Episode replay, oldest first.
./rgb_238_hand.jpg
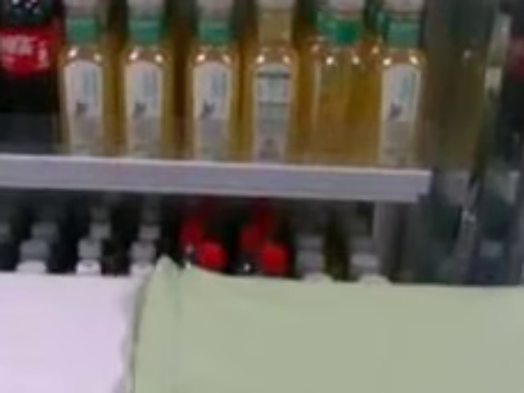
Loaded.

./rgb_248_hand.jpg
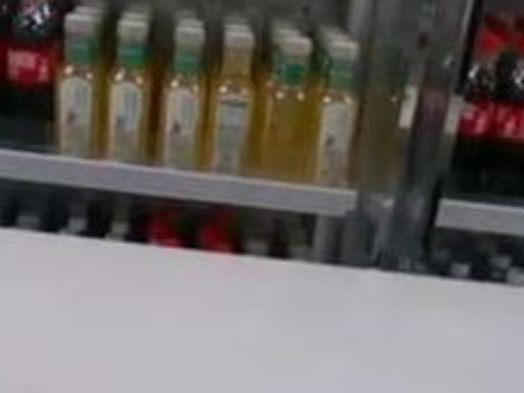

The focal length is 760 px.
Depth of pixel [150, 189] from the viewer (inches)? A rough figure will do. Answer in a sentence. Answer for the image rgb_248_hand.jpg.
Looking through the camera, pixel [150, 189] is about 42 in away.

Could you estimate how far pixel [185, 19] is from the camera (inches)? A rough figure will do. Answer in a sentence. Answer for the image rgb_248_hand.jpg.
The depth of pixel [185, 19] is 43 in.

